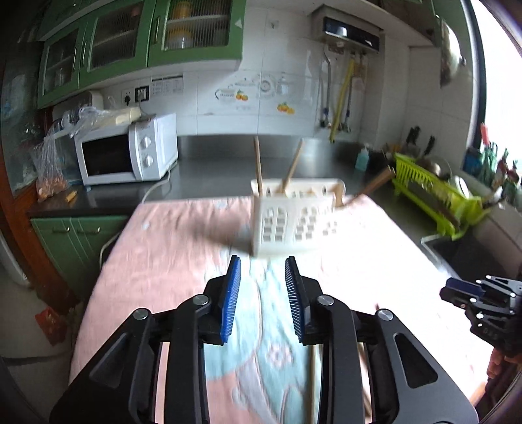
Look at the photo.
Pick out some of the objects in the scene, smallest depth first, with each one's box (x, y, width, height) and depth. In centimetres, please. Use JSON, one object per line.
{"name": "wooden stick", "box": [341, 166, 54, 41], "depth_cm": 30.9}
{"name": "white plastic basket", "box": [251, 179, 94, 77], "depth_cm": 36.3}
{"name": "white microwave oven", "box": [75, 114, 103, 72], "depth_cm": 63.8}
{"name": "soap dispenser bottle", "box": [355, 144, 14, 28], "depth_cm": 101.8}

